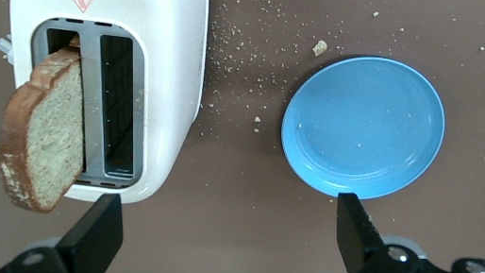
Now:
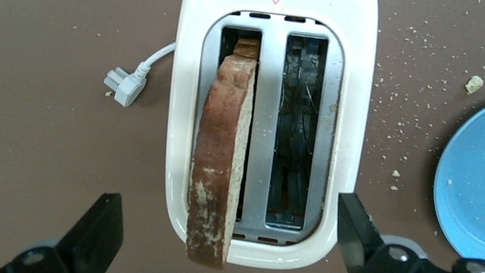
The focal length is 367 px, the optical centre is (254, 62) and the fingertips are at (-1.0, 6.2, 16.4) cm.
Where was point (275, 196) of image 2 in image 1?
[119, 151]
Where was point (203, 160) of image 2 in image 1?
[3, 148]
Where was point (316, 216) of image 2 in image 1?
[140, 168]
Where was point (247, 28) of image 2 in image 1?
[67, 30]
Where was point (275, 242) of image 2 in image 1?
[113, 186]
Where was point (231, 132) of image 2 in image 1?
[21, 129]
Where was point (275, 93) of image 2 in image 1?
[96, 80]
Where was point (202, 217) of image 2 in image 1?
[10, 185]
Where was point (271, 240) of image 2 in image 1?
[110, 184]
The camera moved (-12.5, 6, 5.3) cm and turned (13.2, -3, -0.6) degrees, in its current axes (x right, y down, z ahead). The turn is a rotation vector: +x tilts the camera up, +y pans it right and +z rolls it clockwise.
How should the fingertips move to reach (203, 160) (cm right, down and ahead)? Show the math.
Same point in image 1: (3, 148)
Lens distortion: small
Without the rotation = (3, 148) rotated by (-13.2, 3, 0.6) degrees = (10, 236)
Disparity in x = 10 - 203 = -193 px
Pixels from centre = 10 - 254 = -244 px
Depth = (focal length * move right - pixels from centre * move ahead) / disparity = (367 * (-12.5) - (-244) * 5.3) / (-193) = (-4587.5 - (-1293.2)) / (-193) = -3294.3 / (-193) = 17.1 cm
Right of the camera = (x - centre x) * depth / focal length = (203 - 254) * 17.1 / 367 = -2.4 cm
Down from the camera = (y - centre y) * depth / focal length = (160 - 62) * 17.1 / 367 = 4.6 cm
From the fingertips = (right, down, depth) - fingertips = (-2.4, 4.6, 17.1) - (-1.0, 6.2, 16.4) = (-1.4, -1.6, 0.7) cm
If I closed now, would that point be between the fingertips? maybe
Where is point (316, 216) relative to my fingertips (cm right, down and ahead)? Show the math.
Same point in image 1: (140, 168)
Lens distortion: small
Without the rotation = (140, 168) rotated by (-13.2, 3, 0.6) degrees = (149, 264)
Disparity in x = 149 - 316 = -167 px
Pixels from centre = 149 - 254 = -105 px
Depth = (focal length * move right - pixels from centre * move ahead) / disparity = (367 * (-12.5) - (-105) * 5.3) / (-167) = (-4587.5 - (-556.5)) / (-167) = -4031 / (-167) = 24.1 cm
Right of the camera = (x - centre x) * depth / focal length = (316 - 254) * 24.1 / 367 = 4.1 cm
Down from the camera = (y - centre y) * depth / focal length = (216 - 62) * 24.1 / 367 = 10.1 cm
From the fingertips = (right, down, depth) - fingertips = (4.1, 10.1, 24.1) - (-1.0, 6.2, 16.4) = (5.1, 3.9, 7.7) cm
If I closed now, would that point be between the fingertips? no
